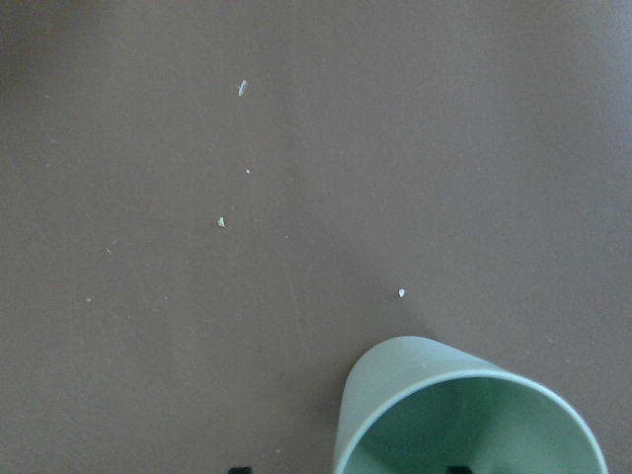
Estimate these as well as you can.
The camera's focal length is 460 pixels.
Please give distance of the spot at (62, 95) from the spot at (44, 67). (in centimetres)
1.5

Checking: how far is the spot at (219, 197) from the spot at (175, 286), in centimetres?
4.6

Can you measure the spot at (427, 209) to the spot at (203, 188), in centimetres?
10.4

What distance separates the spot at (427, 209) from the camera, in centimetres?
21.4

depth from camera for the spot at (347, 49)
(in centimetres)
21.4

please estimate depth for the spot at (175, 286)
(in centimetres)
21.3

